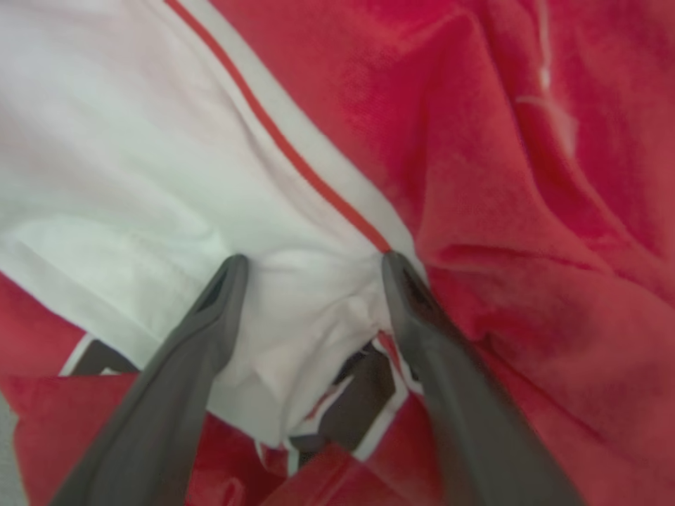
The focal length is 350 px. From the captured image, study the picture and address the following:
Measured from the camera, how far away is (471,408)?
0.218ft

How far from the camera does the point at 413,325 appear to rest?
0.277ft

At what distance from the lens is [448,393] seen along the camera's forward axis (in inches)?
2.77

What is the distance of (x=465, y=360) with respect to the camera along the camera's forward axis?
0.074 meters

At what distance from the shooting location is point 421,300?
9.0 centimetres

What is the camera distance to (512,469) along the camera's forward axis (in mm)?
57

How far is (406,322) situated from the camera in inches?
3.39

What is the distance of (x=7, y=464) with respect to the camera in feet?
0.351
